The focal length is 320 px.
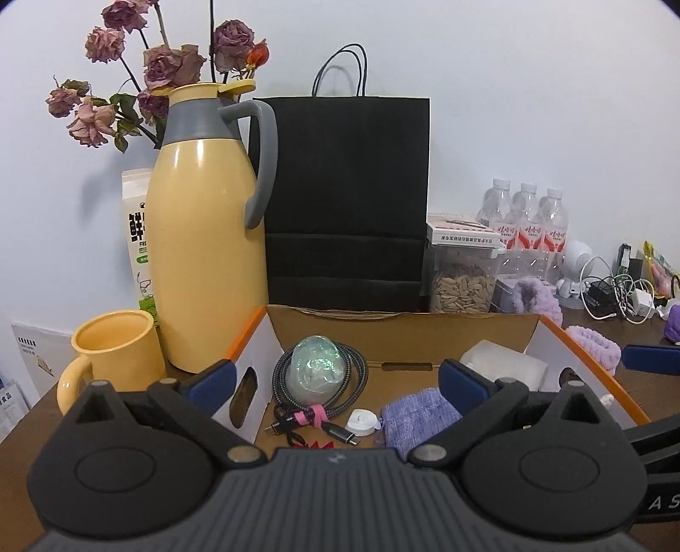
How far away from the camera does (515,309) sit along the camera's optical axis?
1.319 ft

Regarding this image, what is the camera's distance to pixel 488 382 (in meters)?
0.10

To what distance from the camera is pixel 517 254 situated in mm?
503

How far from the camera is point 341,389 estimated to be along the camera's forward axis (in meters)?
0.27

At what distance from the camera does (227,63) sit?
0.988 feet

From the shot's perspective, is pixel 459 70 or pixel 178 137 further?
pixel 459 70

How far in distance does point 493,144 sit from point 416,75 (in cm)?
18.6

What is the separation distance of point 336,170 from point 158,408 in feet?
1.29

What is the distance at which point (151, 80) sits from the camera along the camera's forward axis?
0.896 feet

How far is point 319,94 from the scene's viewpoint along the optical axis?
470 mm

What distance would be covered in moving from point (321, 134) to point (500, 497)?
438 millimetres

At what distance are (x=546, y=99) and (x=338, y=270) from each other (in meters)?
0.54

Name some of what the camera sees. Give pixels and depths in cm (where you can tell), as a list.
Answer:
- seed jar (463,276): 43.9 cm
- yellow mug (115,361): 22.6 cm
- purple knit pouch (419,414): 24.5 cm
- black paper bag (344,200): 42.7 cm
- yellow jug (204,238): 28.0 cm
- coiled braided cable (362,376)

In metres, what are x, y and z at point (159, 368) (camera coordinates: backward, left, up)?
(-0.276, 0.181, -0.086)

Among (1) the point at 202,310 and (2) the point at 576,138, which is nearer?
(1) the point at 202,310

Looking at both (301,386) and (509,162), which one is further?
(509,162)

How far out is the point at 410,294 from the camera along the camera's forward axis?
0.46 meters

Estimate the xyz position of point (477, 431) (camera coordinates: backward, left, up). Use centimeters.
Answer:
(-6.6, -3.4, -3.6)
